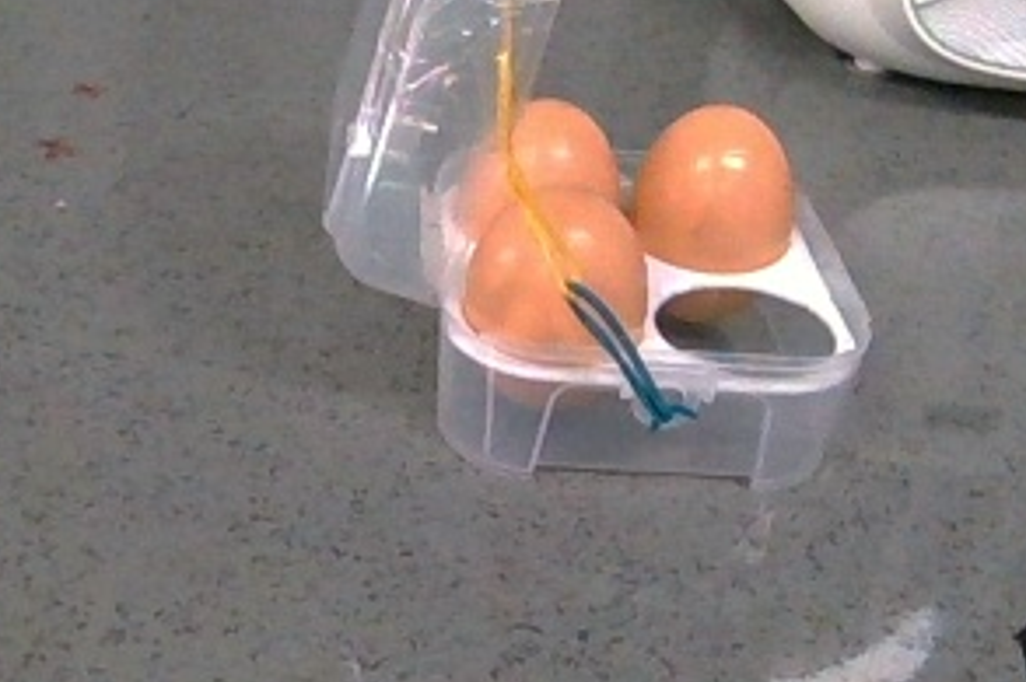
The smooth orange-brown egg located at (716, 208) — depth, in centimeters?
Close to 34.8cm.

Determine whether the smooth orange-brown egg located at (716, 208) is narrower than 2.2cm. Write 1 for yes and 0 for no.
0

